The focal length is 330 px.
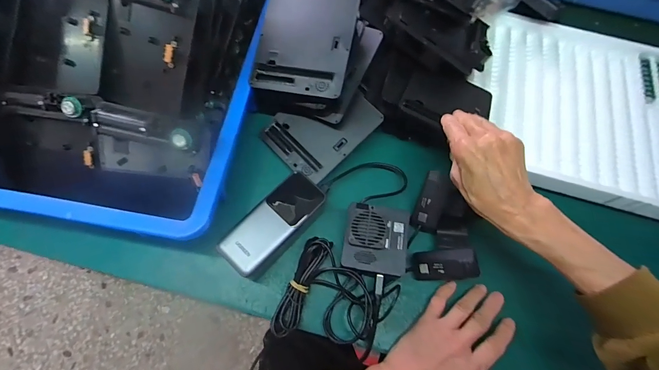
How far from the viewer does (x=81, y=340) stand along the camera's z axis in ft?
3.419

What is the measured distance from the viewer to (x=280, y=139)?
0.445 m

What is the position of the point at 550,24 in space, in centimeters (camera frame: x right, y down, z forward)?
(35.8, -26.0, 52.6)

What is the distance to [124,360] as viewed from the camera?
3.373 feet

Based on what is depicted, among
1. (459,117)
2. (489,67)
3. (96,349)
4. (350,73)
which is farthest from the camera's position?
(96,349)

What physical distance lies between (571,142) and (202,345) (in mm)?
1116

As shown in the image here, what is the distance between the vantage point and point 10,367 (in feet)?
3.300

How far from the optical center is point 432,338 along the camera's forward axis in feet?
1.153

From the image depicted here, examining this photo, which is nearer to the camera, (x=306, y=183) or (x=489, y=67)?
(x=306, y=183)

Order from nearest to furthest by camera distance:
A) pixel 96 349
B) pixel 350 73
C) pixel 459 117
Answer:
1. pixel 459 117
2. pixel 350 73
3. pixel 96 349

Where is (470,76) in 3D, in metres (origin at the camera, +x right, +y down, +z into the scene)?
(0.206, -0.158, 0.475)

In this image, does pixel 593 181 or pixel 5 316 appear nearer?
pixel 593 181

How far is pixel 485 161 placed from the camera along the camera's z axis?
0.311 metres

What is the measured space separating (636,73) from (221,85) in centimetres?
62.5

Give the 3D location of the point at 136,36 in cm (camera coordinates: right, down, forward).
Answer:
(-19.6, -15.0, 33.0)

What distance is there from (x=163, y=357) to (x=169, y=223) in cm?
94.9

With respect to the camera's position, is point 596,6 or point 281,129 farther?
point 596,6

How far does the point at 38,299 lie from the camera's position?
1.081 meters

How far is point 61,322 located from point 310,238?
114.0 cm

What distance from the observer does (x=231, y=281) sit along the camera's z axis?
1.269 ft

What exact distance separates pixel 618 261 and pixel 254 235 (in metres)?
0.342

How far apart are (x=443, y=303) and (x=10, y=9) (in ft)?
1.901

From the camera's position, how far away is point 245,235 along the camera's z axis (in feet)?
1.175
